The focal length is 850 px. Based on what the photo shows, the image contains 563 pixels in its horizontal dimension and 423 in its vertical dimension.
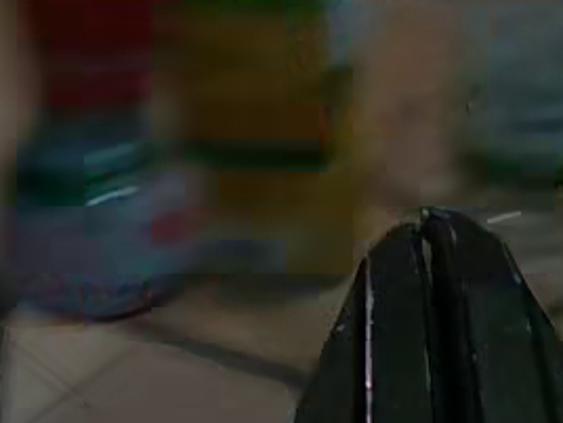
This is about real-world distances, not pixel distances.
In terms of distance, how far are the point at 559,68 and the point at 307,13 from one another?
0.083 metres

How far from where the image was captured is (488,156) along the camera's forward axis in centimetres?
27.7

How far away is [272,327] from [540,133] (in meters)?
0.120

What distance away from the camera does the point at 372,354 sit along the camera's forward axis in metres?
0.081

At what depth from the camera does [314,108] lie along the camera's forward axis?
0.938 ft

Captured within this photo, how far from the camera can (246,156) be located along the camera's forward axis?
11.69 inches

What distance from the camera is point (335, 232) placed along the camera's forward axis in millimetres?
316

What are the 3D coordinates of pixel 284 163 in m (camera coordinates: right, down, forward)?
(0.002, -0.017, 0.298)

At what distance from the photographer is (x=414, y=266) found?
9.3 cm

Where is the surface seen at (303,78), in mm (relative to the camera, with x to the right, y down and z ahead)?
(8, -45, 278)

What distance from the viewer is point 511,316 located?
0.084m

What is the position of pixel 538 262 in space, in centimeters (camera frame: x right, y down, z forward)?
(9.2, 1.8, 29.3)

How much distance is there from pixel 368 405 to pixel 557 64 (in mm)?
200

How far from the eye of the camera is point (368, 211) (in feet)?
1.201

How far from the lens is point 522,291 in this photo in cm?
8.8
